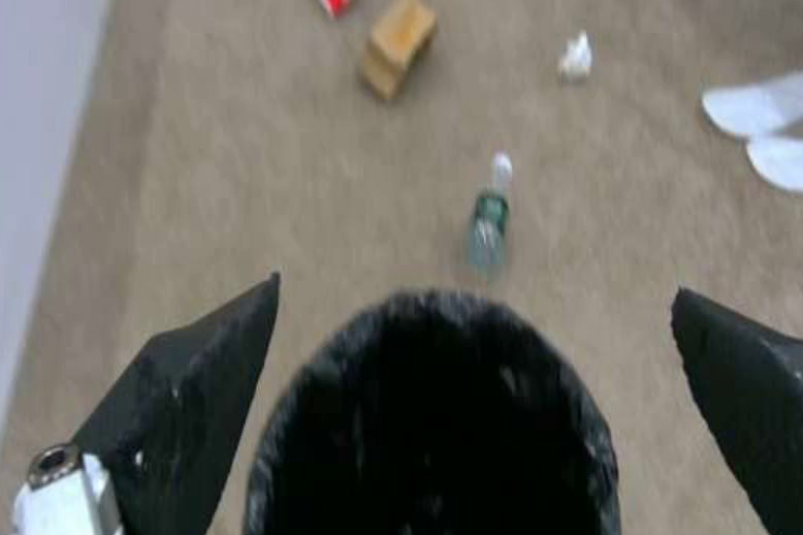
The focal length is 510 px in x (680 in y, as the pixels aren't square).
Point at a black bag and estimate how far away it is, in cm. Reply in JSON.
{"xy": [432, 484], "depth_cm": 53.5}
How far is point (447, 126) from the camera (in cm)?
90.5
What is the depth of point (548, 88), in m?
0.975
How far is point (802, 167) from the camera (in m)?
0.904
